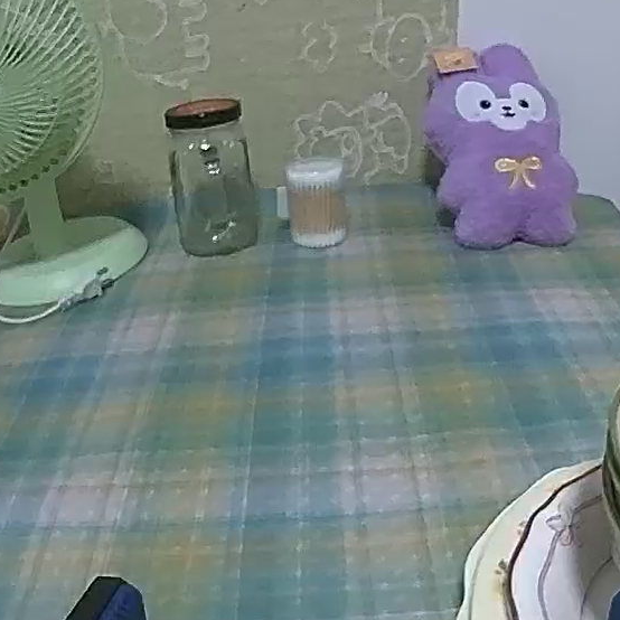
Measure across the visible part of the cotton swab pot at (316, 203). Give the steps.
True size ≈ 8.5 cm
Edges: (311, 158), (318, 248)
Apparent size = √((318 − 311)² + (248 − 158)²) = 90 px
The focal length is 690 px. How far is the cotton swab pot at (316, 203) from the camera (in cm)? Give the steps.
Depth = focal length × true size / apparent size = 690 × 8.5 / 90 = 65.2 cm
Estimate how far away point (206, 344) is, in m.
0.505
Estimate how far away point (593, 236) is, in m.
0.651
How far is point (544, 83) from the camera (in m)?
0.682
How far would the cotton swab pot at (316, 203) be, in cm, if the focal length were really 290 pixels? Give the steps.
Depth = focal length × true size / apparent size = 290 × 8.5 / 90 = 27.4 cm
